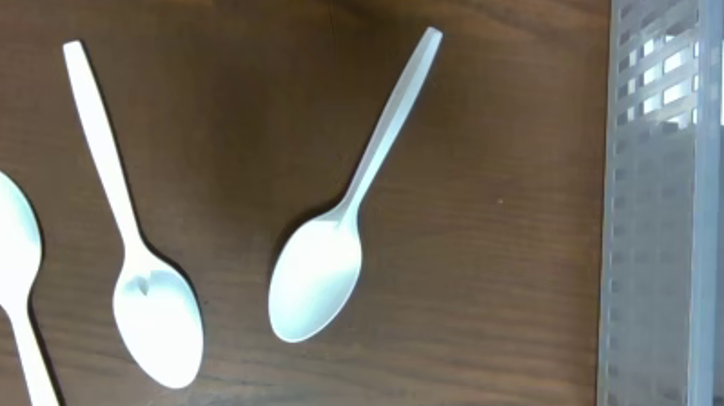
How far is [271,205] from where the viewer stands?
0.929 ft

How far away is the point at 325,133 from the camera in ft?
0.954

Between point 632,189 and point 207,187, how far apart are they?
0.653 ft

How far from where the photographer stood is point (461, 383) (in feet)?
0.940

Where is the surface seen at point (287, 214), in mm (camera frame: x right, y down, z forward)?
(-36, 6, 284)

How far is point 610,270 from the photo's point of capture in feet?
0.959

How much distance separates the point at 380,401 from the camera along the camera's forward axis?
280mm

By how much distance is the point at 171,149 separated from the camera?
280 millimetres

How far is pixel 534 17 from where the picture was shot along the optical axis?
0.313 meters

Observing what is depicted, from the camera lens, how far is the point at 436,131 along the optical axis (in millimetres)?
299

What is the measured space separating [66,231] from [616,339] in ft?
0.872

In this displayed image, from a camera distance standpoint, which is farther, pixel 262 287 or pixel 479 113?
pixel 479 113

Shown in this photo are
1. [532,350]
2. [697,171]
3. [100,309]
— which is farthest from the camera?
[532,350]

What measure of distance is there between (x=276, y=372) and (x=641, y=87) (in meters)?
0.215

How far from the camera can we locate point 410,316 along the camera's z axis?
0.287 metres

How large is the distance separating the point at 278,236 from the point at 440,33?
130 mm

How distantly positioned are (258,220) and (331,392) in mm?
90

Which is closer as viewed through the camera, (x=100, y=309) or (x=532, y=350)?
(x=100, y=309)

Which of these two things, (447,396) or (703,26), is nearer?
(703,26)

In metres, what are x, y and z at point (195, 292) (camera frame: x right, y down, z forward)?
(-0.079, 0.043, 0.274)

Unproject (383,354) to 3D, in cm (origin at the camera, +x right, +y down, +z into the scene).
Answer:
(1.0, 7.4, 28.3)

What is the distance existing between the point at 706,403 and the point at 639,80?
14.6 cm

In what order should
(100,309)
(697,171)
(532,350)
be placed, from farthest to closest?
(532,350)
(100,309)
(697,171)
